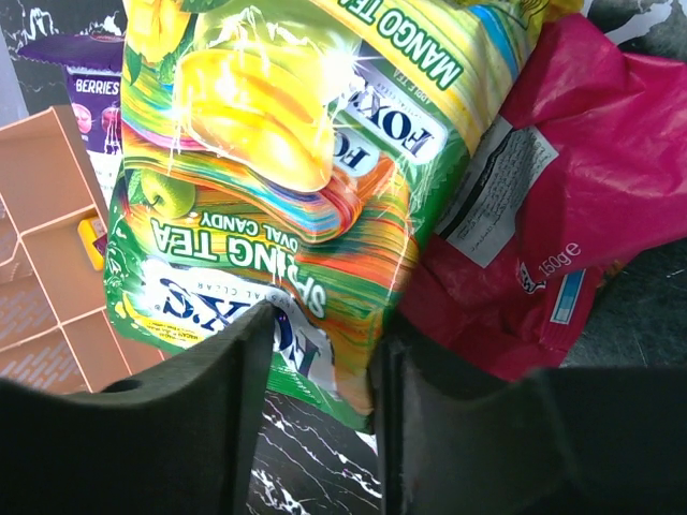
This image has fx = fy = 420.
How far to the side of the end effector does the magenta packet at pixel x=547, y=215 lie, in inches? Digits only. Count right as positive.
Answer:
2.6
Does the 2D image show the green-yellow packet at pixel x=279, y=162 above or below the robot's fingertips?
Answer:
above
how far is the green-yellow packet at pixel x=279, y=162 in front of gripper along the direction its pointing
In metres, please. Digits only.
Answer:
0.010
